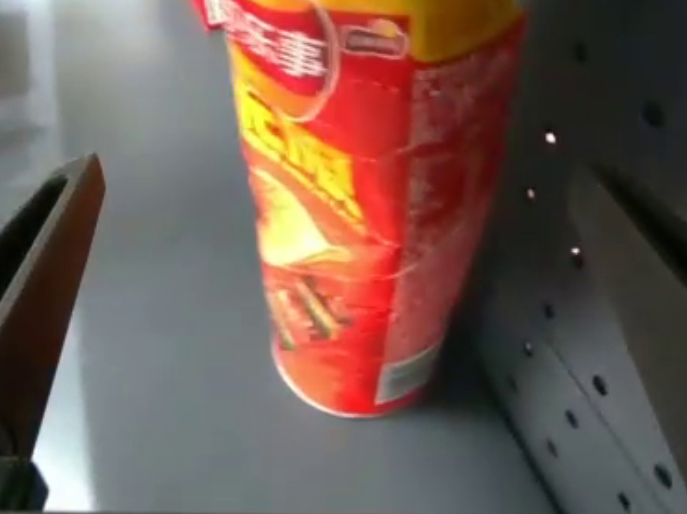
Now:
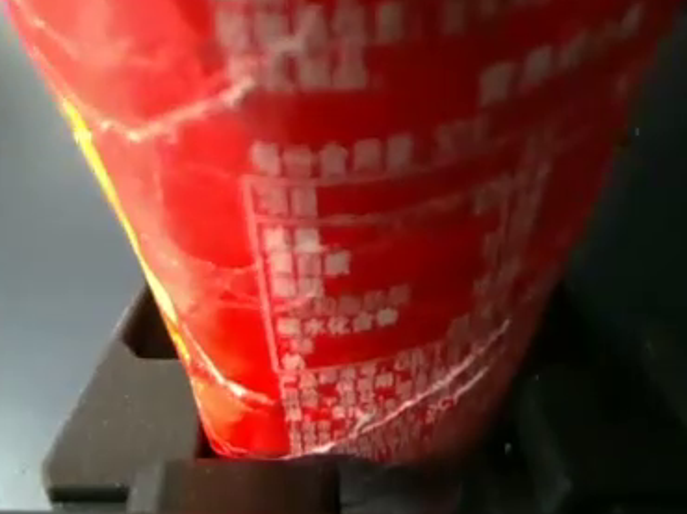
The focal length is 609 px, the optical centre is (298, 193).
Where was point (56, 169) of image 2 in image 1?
[121, 171]
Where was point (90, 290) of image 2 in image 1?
[157, 256]
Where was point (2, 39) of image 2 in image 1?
[64, 71]
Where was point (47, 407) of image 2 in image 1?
[136, 333]
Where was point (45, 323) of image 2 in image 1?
[127, 279]
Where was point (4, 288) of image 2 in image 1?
[95, 256]
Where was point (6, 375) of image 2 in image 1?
[105, 314]
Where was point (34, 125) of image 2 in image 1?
[99, 138]
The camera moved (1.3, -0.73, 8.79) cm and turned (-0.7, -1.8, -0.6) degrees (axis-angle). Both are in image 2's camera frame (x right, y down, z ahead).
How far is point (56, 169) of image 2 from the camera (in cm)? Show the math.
Match in image 1: (121, 171)
Lens distortion: small
With the camera's turn undone = (121, 171) rotated by (0.7, 1.8, 0.6) degrees = (142, 162)
Shift in x = 142 - 56 = 86 px
Pixels from centre = 142 - 298 = -156 px
Depth = (focal length * move right - pixels from centre * move ahead) / shift = (609 * 1.3 - (-156) * 8.79) / 86 = (791.7 - (-1371.24)) / 86 = 2162.94 / 86 = 25.2 cm
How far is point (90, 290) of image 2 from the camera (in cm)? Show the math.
Match in image 1: (157, 256)
Lens distortion: small
With the camera's turn undone = (157, 256) rotated by (0.7, 1.8, 0.6) degrees = (177, 247)
Shift in x = 177 - 90 = 87 px
Pixels from centre = 177 - 298 = -121 px
Depth = (focal length * move right - pixels from centre * move ahead) / shift = (609 * 1.3 - (-121) * 8.79) / 87 = (791.7 - (-1063.59)) / 87 = 1855.29 / 87 = 21.3 cm
